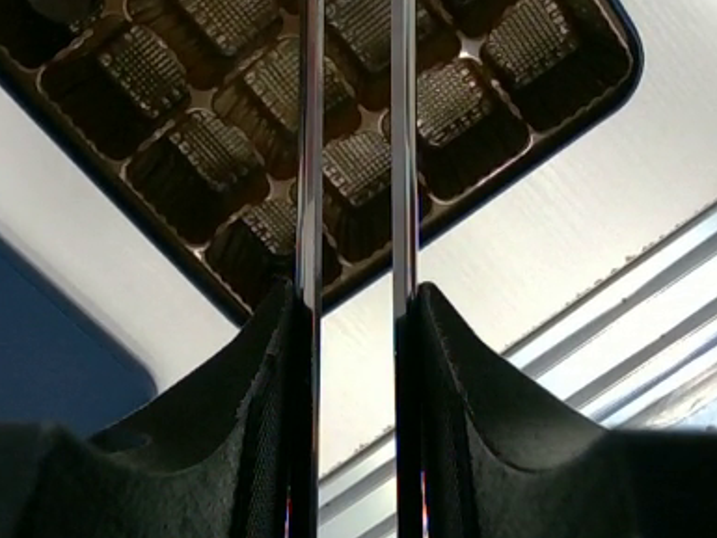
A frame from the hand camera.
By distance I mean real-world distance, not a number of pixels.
Query: How far is the point at (x=442, y=172) to the point at (x=382, y=516)? Use a full sentence.
Result: Between the point at (x=442, y=172) and the point at (x=382, y=516), the distance is 21.5 centimetres.
Query: I want to know how far the point at (x=541, y=73) is from the camera. Use a full sentence.
Result: The point at (x=541, y=73) is at a depth of 29.2 centimetres.
Query: Does the point at (x=446, y=324) appear closer to the camera than the point at (x=466, y=159) in this picture?
Result: Yep
